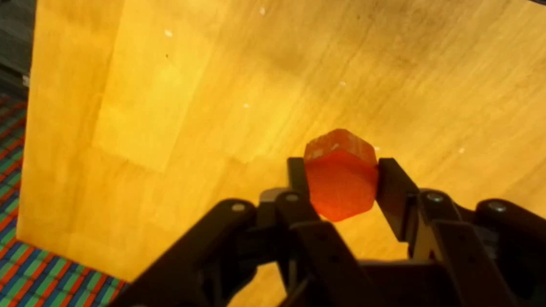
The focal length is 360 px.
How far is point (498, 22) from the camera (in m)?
0.267
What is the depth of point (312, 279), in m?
0.084
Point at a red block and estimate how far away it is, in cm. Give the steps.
Position in the image: (340, 155)
Edges: (335, 130), (350, 217)
Apparent size = √((350 - 335)² + (217 - 130)²) = 88 px
Physical size ≈ 4.3 cm
Distance from the camera = focal length × physical size / apparent size = 360 × 4.3 / 88 = 17.6 cm
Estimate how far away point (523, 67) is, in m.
0.284
